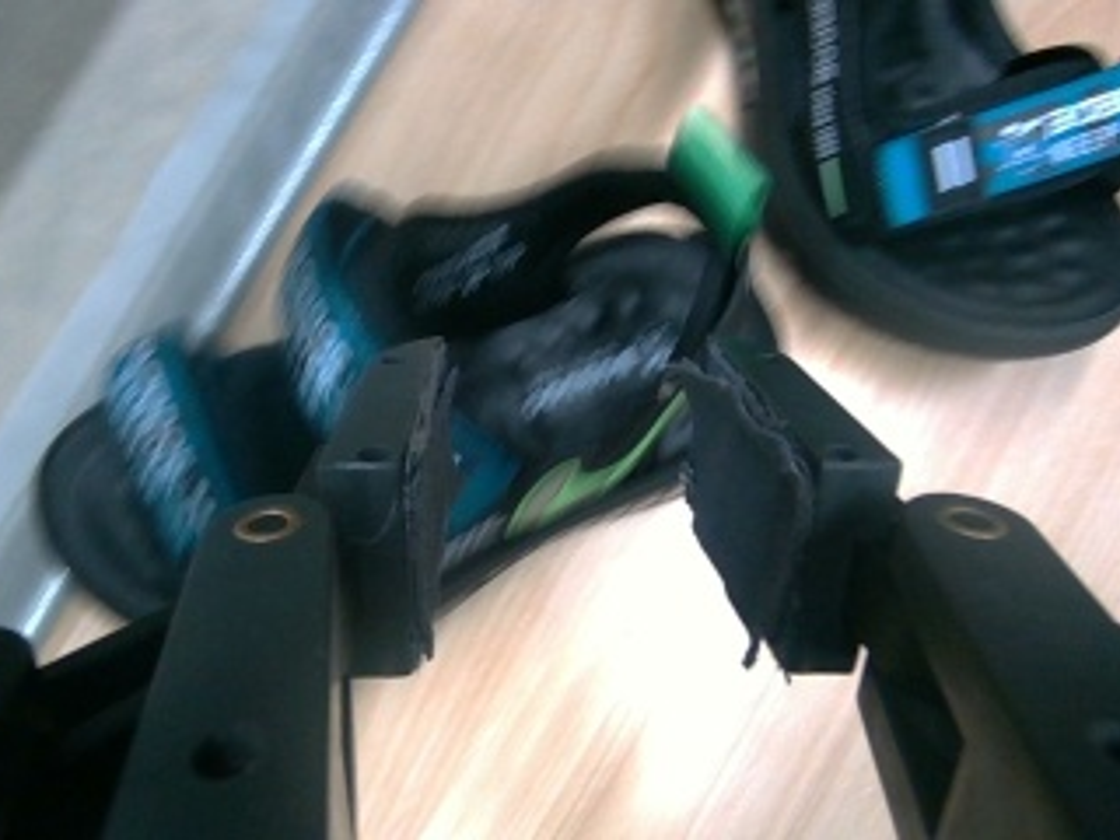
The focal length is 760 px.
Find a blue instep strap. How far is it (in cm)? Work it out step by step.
Location: (981, 155)
Edges: (1020, 98), (1048, 181)
Span in the image = √((1048 - 1020)² + (181 - 98)²) = 88 px
Real span ≈ 1.9 cm
Depth = focal length × real span / span in the image = 760 × 1.9 / 88 = 16.4 cm
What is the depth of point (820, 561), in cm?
8.2
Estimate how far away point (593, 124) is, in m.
0.226
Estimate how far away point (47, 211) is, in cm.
22.3
